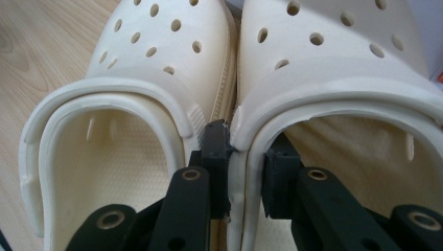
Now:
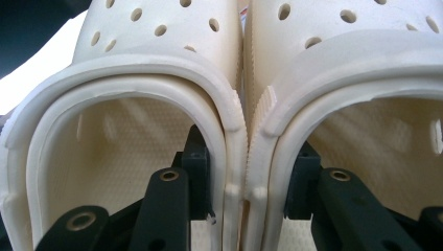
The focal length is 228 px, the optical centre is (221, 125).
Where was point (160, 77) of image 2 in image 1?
moved
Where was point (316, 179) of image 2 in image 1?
on the gripper
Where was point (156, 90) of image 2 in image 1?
moved
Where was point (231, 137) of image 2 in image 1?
moved
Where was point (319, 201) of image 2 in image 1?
on the gripper
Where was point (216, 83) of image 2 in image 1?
moved
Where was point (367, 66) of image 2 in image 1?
moved
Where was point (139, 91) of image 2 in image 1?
moved
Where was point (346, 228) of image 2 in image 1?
on the gripper
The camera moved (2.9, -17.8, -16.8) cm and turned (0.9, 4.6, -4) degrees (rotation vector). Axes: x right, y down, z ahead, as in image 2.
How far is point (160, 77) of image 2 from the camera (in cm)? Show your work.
Match in image 1: it moved, so can't triangulate
Depth: about 7.3 cm
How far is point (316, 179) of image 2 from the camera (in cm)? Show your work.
Match in image 1: it moves with the camera, so can't triangulate
Depth: about 7.5 cm
